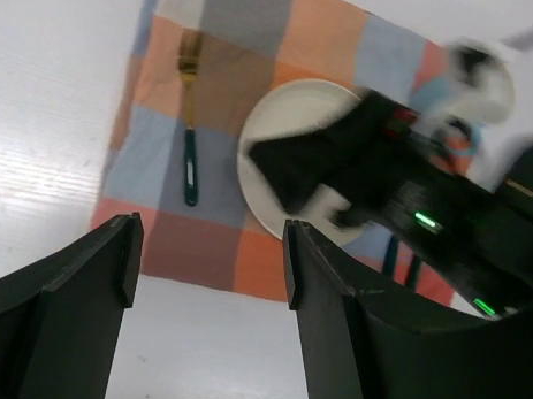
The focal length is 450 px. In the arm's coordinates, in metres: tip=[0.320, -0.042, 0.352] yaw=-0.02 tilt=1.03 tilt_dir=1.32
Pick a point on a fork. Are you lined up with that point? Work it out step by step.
Fork: at (190, 44)
Going straight down, the gripper lands at: (104, 225)
Error right in the picture ≈ 0.082 m
Error up in the picture ≈ 0.199 m
Picture right, in the arm's axes = (cos(yaw), sin(yaw)) = (cos(-0.02), sin(-0.02)) = (1.000, -0.020)
Picture up, in the arm's axes = (-sin(yaw), cos(yaw)) = (0.020, 1.000)
Move = error right × picture right + error up × picture up = 0.082 × (1.000, -0.020) + 0.199 × (0.020, 1.000) = (0.086, 0.197) m
New position = tip + move = (0.320, -0.042) + (0.086, 0.197) = (0.406, 0.155) m
Length of the move = √(0.086² + 0.197²) = 0.215 m
Lined up (within 0.02 m)? 0.215 ≥ 0.02, so no
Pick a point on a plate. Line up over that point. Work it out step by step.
Plate: at (303, 105)
Going straight down, the gripper lands at: (104, 225)
Error right in the picture ≈ 0.223 m
Error up in the picture ≈ 0.144 m
Picture right, in the arm's axes = (cos(yaw), sin(yaw)) = (cos(-0.02), sin(-0.02)) = (1.000, -0.020)
Picture up, in the arm's axes = (-sin(yaw), cos(yaw)) = (0.020, 1.000)
Move = error right × picture right + error up × picture up = 0.223 × (1.000, -0.020) + 0.144 × (0.020, 1.000) = (0.226, 0.140) m
New position = tip + move = (0.320, -0.042) + (0.226, 0.140) = (0.546, 0.098) m
Length of the move = √(0.226² + 0.140²) = 0.266 m
Already lined up (within 0.02 m)? 0.266 ≥ 0.02, so no
